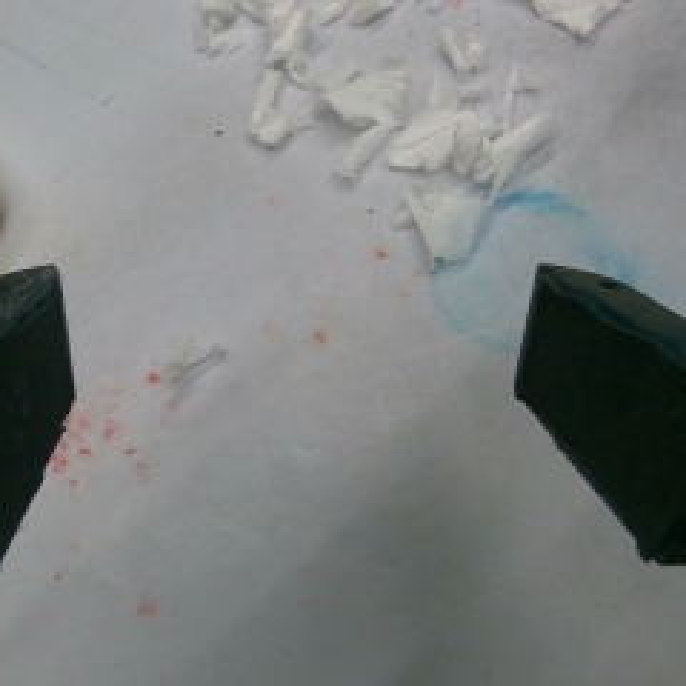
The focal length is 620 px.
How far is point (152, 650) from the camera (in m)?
0.13
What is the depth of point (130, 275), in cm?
19.2
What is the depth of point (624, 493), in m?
0.08
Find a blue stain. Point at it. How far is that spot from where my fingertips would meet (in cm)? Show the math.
Where the fingertips would meet: pixel (290, 316), depth ≈ 10.8 cm
Blue stain: pixel (538, 230), depth ≈ 15.7 cm
Forward = object depth − fingertip depth = 15.7 − 10.8 = 4.9 cm
Right of the fingertips ≈ 6.5 cm
Down from the fingertips ≈ -2.4 cm
Distance = √(forward² + right² + down²) = √(4.9² + 6.5² + (-2.4)²) = 8.5 cm
